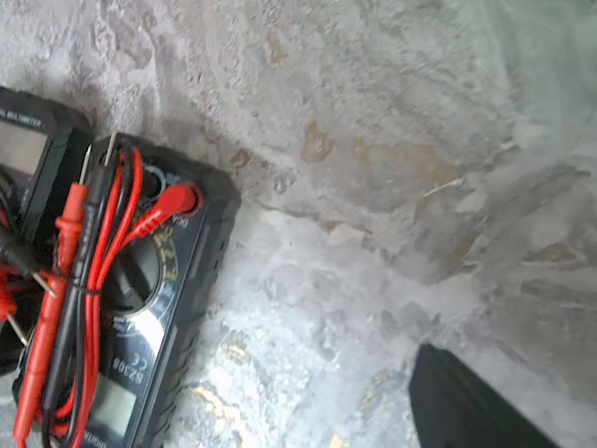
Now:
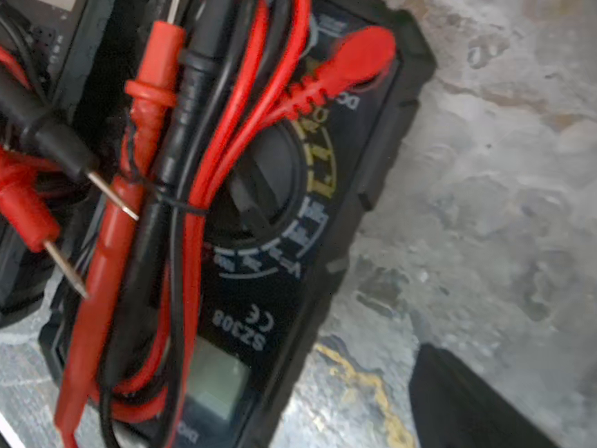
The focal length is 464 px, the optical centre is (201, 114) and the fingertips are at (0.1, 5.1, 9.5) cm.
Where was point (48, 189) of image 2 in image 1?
[16, 285]
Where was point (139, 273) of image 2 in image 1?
[64, 334]
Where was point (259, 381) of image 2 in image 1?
[141, 406]
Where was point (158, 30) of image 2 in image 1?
[73, 188]
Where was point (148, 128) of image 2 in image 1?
[67, 246]
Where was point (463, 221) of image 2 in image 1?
[280, 295]
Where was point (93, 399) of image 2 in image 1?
[38, 419]
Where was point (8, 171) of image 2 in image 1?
out of view
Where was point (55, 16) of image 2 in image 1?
[25, 178]
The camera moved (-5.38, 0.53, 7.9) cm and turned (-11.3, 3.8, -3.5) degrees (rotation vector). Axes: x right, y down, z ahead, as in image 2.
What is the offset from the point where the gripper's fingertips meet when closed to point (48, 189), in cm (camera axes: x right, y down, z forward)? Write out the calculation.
Same point in image 1: (16, 285)
Lens distortion: small
Without the rotation = (16, 285) rotated by (11.3, -3.8, 3.5) degrees = (-18, 178)
Shift in x = -18 - 48 = -66 px
Pixels from centre = -18 - 201 = -219 px
Depth = (focal length * move right - pixels from centre * move ahead) / shift = (464 * (-5.38) - (-219) * 7.9) / (-66) = (-2496.32 - (-1730.1)) / (-66) = -766.22 / (-66) = 11.6 cm
Right of the camera = (x - centre x) * depth / focal length = (48 - 201) * 11.6 / 464 = -3.8 cm
Down from the camera = (y - centre y) * depth / focal length = (189 - 114) * 11.6 / 464 = 1.9 cm
From the fingertips = (right, down, depth) - fingertips = (-3.8, 1.9, 11.6) - (0.1, 5.1, 9.5) = (-3.9, -3.2, 2.1) cm
Between the fingers? no
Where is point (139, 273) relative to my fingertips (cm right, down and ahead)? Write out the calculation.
Same point in image 1: (64, 334)
Lens distortion: small
Without the rotation = (64, 334) rotated by (11.3, -3.8, 3.5) degrees = (30, 225)
Shift in x = 30 - 139 = -109 px
Pixels from centre = 30 - 201 = -171 px
Depth = (focal length * move right - pixels from centre * move ahead) / shift = (464 * (-5.38) - (-171) * 7.9) / (-109) = (-2496.32 - (-1350.9)) / (-109) = -1145.42 / (-109) = 10.5 cm
Right of the camera ~ -1.4 cm
Down from the camera ~ 3.4 cm
From the fingertips = (right, down, depth) - fingertips = (-1.4, 3.4, 10.5) - (0.1, 5.1, 9.5) = (-1.5, -1.7, 1.0) cm
Between the fingers? no
